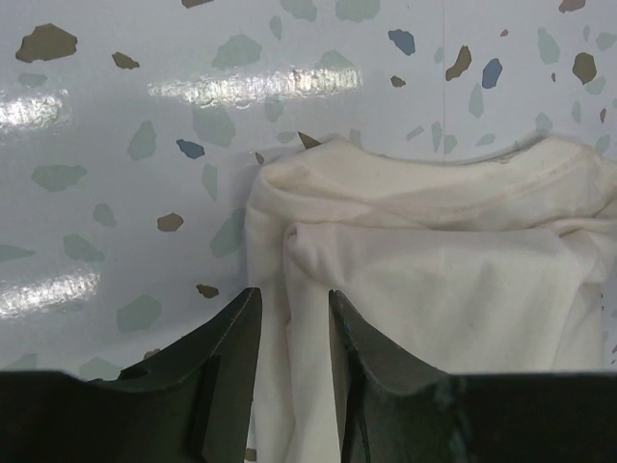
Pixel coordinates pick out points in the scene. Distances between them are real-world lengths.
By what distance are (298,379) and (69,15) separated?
0.544 ft

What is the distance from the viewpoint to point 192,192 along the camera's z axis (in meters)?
0.157

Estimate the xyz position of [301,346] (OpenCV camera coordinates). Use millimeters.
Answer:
(-6, 50, 168)

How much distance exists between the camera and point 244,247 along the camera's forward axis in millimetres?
171

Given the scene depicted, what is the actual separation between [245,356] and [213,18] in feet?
0.408

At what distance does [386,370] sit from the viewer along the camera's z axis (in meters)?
0.073

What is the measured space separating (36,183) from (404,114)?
0.519 ft

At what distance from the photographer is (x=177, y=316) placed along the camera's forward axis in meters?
0.168

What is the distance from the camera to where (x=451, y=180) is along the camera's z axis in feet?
0.650

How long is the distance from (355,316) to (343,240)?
58mm

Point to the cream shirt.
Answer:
(435, 270)

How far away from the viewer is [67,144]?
0.136m

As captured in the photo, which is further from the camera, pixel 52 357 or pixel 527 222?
pixel 527 222

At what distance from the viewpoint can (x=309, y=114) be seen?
0.545 feet

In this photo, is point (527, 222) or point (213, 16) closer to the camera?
point (213, 16)

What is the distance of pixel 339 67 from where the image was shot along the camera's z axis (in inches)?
6.51

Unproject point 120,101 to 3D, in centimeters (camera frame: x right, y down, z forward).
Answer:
(-7.3, -5.0, 13.9)
